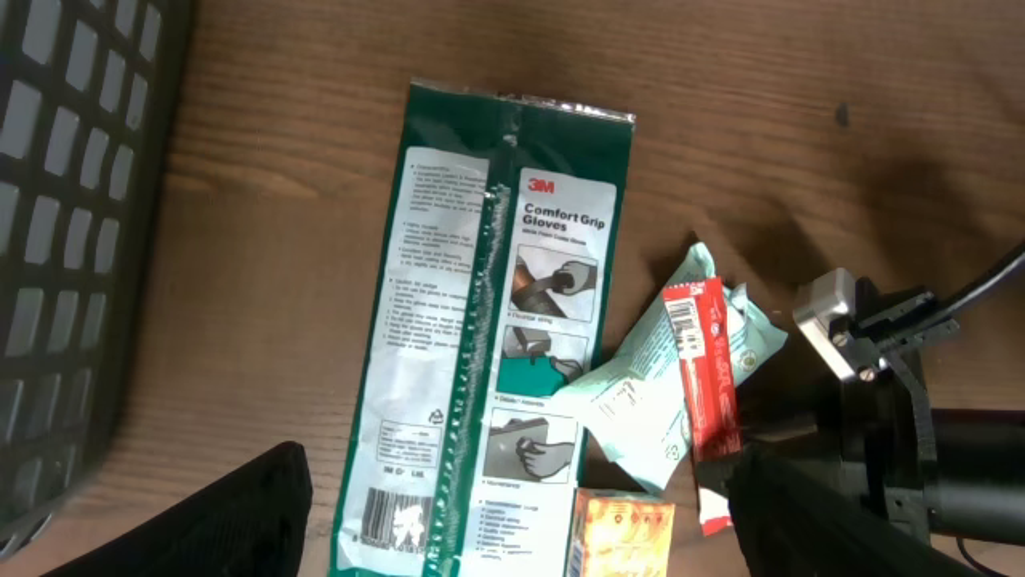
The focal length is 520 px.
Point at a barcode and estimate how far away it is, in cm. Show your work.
Location: (396, 512)
Edge pixels: (364, 516), (424, 526)
Apparent span = √((424 − 364)² + (526 − 516)²) = 61 px
Real span ≈ 3.2 cm
Depth = focal length × real span / apparent span = 520 × 3.2 / 61 = 27.3 cm
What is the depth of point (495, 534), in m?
0.284
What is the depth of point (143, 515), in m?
0.280
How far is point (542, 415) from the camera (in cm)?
29.3
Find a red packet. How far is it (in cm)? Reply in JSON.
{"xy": [695, 302], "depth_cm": 28.8}
